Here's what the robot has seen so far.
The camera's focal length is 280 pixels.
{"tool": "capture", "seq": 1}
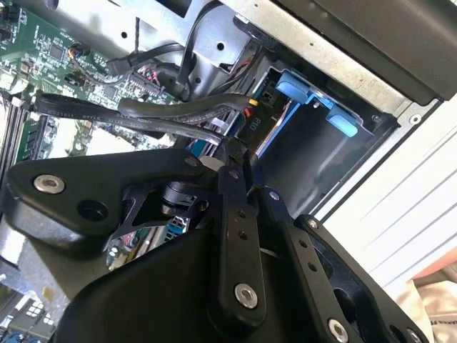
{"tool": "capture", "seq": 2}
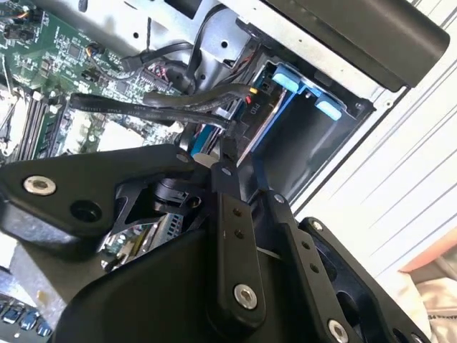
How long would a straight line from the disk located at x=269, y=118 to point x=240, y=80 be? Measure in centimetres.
~5.0cm
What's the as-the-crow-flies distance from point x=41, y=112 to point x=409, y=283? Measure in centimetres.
~71.6cm
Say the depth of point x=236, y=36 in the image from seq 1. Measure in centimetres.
~18.3cm
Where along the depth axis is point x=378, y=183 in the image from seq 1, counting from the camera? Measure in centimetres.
~33.8cm
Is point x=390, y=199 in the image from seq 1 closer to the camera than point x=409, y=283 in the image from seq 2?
yes
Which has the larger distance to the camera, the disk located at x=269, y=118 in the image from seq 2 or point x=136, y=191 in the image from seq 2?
the disk located at x=269, y=118 in the image from seq 2
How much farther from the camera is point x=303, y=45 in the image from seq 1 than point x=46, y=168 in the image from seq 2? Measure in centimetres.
4.7cm
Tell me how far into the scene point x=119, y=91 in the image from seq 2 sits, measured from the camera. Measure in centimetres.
~31.4cm
